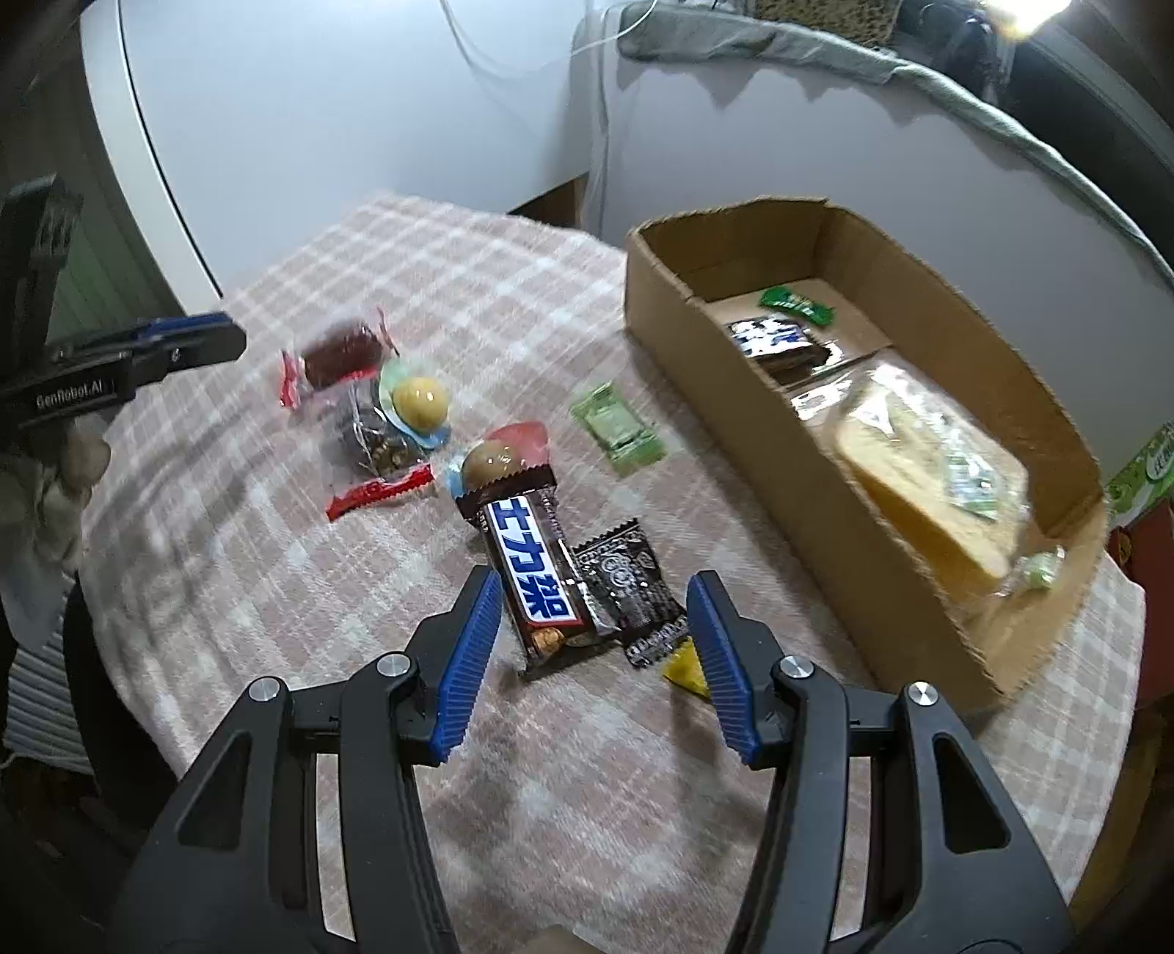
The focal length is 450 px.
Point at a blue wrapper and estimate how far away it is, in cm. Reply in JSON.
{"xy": [419, 402], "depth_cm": 19.4}
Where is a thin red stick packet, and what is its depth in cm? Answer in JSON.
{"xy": [378, 492], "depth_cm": 18.6}
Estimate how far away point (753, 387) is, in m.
0.15
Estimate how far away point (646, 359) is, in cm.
23.6
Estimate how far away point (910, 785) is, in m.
0.04
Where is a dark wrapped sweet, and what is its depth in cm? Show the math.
Position in the image: (635, 588)
Edge pixels: (601, 534), (665, 656)
Span in pixels = sqrt((665 - 601)**2 + (656 - 534)**2) = 138 px
True span ~ 5.2 cm
Depth = focal length * true span / span in pixels = 450 * 5.2 / 138 = 17.0 cm
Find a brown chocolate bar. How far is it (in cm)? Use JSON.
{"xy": [533, 577], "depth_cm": 15.2}
